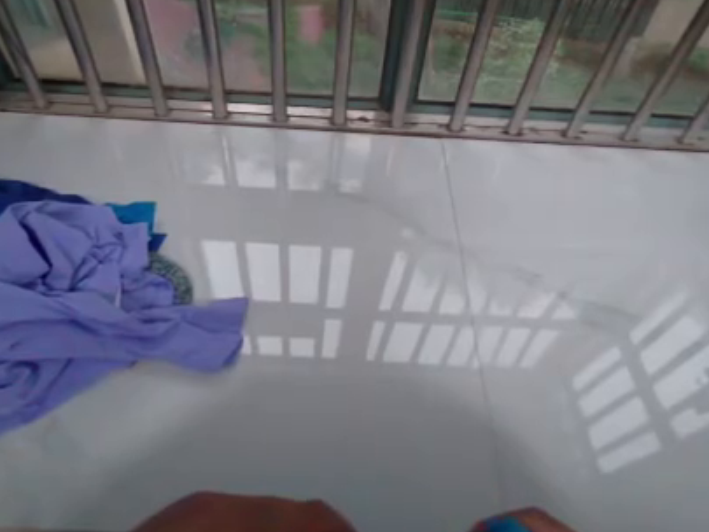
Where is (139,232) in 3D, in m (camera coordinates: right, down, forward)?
(-0.249, -0.053, 0.645)

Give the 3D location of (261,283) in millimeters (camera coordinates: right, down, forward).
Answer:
(-242, 49, 1489)

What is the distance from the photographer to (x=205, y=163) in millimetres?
999

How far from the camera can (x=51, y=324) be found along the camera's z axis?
0.531 meters

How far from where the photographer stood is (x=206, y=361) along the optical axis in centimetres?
58.7

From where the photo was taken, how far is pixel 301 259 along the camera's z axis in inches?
54.59

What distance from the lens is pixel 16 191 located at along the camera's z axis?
71.2cm

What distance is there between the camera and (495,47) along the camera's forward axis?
4234 mm

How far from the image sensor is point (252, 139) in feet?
3.026

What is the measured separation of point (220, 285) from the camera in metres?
1.475

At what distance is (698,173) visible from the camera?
0.939m
